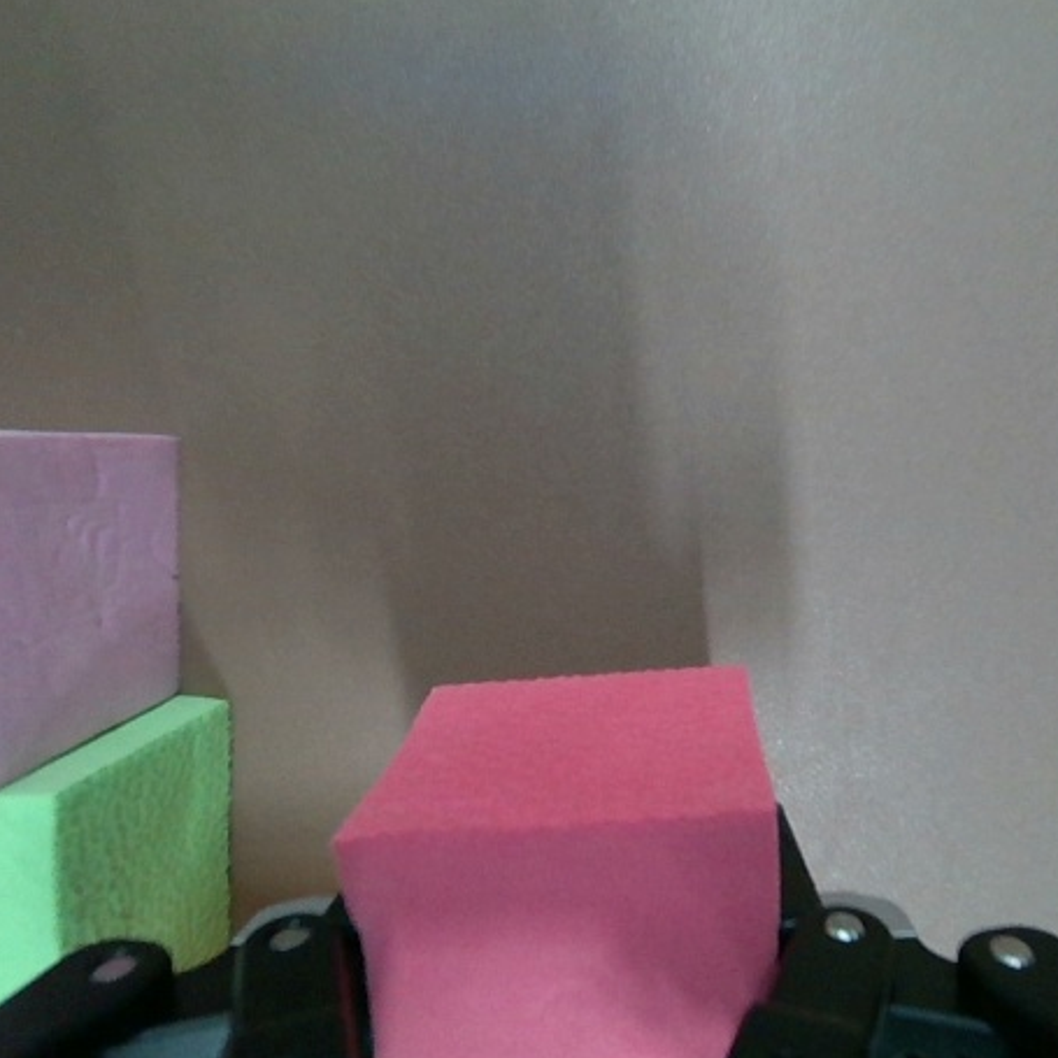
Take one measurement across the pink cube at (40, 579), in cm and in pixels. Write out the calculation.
True size: about 5.9 cm
Edge pixels: (40, 433), (40, 763)
Apparent size = 763 - 433 = 330 px
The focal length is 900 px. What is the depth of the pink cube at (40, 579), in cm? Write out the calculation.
Depth = focal length * true size / apparent size = 900 * 5.9 / 330 = 16.1 cm
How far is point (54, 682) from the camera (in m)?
0.162
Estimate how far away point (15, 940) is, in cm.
14.8
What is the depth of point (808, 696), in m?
0.207
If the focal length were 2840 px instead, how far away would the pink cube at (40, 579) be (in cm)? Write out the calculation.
Depth = focal length * true size / apparent size = 2840 * 5.9 / 330 = 50.8 cm
